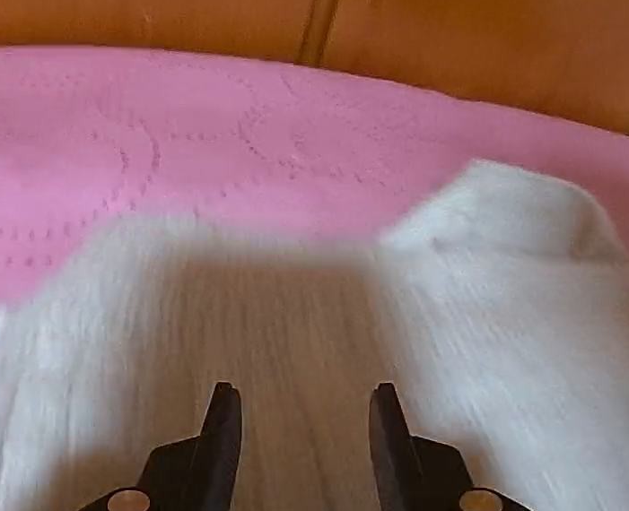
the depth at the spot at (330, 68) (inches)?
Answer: 16.8in
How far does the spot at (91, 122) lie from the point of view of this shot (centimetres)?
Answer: 29.3cm
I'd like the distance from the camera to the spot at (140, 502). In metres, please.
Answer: 0.081m
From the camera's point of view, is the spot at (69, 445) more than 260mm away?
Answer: No
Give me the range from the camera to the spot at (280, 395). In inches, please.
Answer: 7.0in
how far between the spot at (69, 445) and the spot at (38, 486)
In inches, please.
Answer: 0.7in
